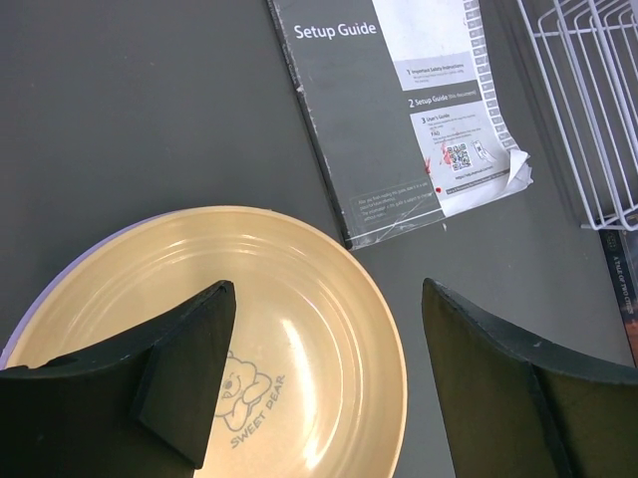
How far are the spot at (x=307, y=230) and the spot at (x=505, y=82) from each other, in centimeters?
around 27.3 cm
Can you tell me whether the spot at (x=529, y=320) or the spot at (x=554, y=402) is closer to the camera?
the spot at (x=554, y=402)
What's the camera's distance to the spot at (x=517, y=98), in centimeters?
around 37.3 cm
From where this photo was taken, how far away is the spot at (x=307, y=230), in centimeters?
around 22.5 cm
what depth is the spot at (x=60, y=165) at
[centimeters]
around 21.3 cm
